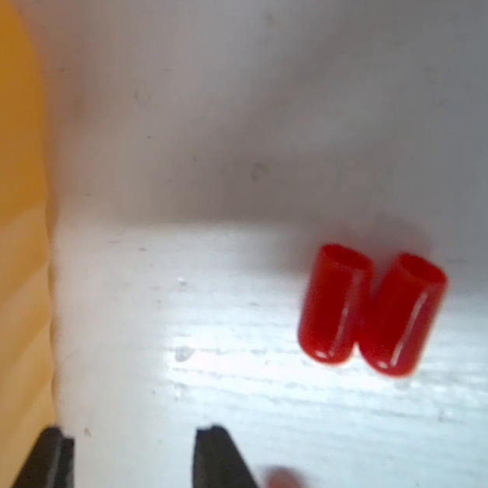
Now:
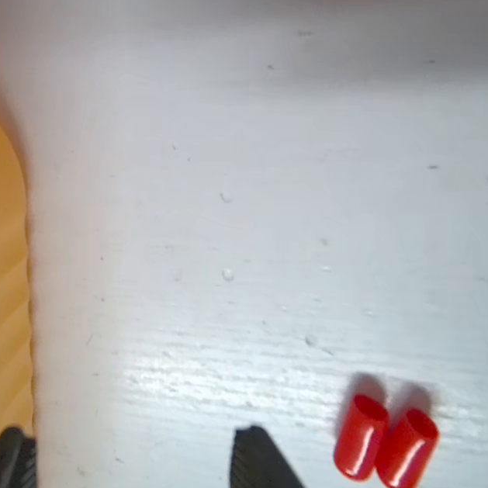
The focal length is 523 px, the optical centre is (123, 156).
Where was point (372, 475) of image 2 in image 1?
[354, 354]
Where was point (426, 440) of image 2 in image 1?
[429, 292]
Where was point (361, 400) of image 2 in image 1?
[333, 250]
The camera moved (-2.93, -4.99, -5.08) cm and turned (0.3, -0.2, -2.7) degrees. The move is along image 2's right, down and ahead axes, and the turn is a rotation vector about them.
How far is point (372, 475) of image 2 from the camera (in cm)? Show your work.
Match in image 1: (354, 354)
Lens distortion: small, but non-square pixels can throw off triangulation
Depth by eye: about 17.0 cm
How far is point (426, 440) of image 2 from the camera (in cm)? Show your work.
Match in image 1: (429, 292)
Lens distortion: small, but non-square pixels can throw off triangulation
Depth by eye: about 15.4 cm
